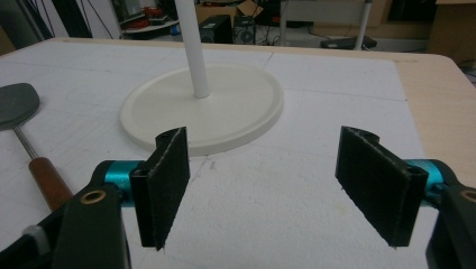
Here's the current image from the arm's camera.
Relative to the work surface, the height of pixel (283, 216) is 0 cm.
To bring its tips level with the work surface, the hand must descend 9 cm.
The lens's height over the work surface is 17 cm.
